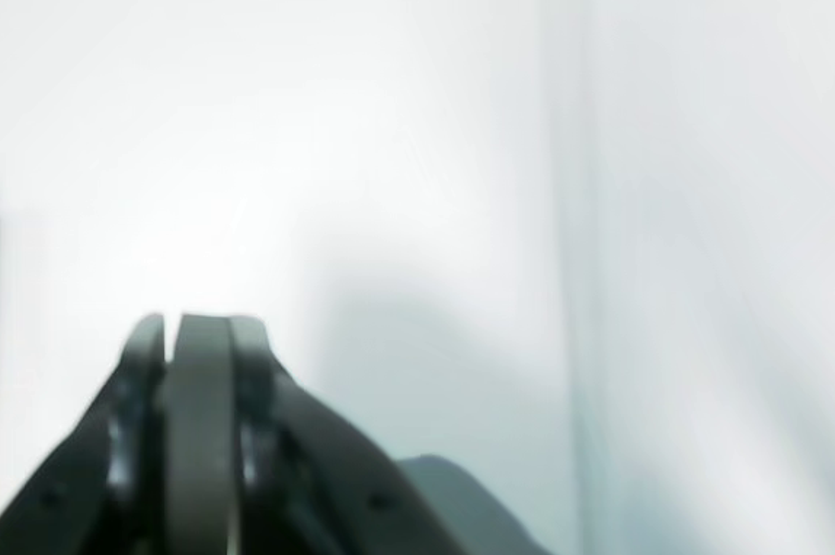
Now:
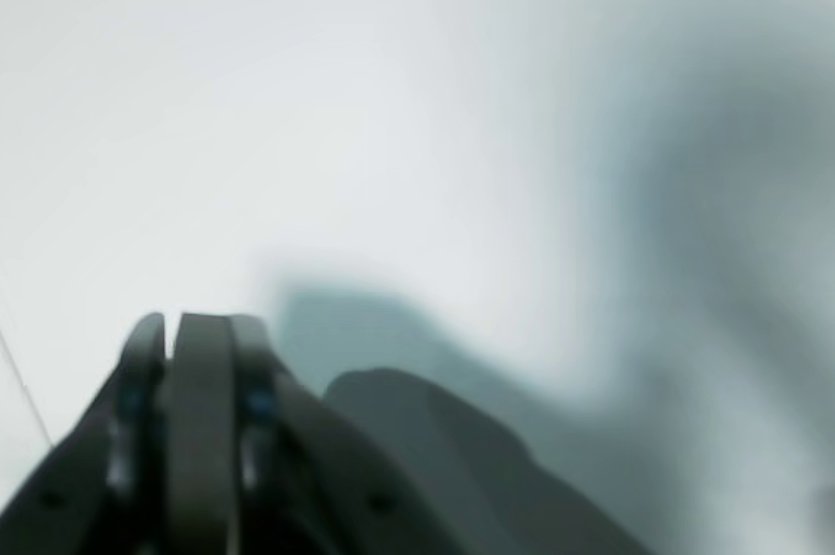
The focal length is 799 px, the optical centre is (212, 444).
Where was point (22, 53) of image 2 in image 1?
[773, 325]
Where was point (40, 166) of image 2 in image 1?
[730, 453]
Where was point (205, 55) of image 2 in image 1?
out of view
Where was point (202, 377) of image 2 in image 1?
on the gripper
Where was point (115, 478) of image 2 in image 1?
on the gripper
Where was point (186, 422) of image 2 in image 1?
on the gripper
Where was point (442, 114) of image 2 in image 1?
out of view
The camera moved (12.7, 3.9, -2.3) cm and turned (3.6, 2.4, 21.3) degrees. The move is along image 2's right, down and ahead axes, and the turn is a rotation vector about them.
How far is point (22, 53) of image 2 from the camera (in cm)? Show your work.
Match in image 1: (773, 325)
Lens distortion: small
Corrected for the turn = (773, 325) rotated by (-3.6, -2.4, -21.3) degrees = (649, 196)
Parallax in x = 649 − 22 = 627 px
Pixels from centre = 649 − 212 = 437 px
Depth = (focal length × move right − pixels from centre × move ahead) / parallax = (799 × 12.7 − 437 × (-2.3)) / 627 = (10147.3 − (-1005.1)) / 627 = 11152.4 / 627 = 17.8 cm
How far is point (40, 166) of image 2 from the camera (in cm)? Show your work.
Match in image 1: (730, 453)
Lens distortion: small
Corrected for the turn = (730, 453) rotated by (-3.6, -2.4, -21.3) degrees = (660, 324)
Parallax in x = 660 − 40 = 620 px
Pixels from centre = 660 − 212 = 448 px
Depth = (focal length × move right − pixels from centre × move ahead) / parallax = (799 × 12.7 − 448 × (-2.3)) / 620 = (10147.3 − (-1030.4)) / 620 = 11177.7 / 620 = 18.0 cm
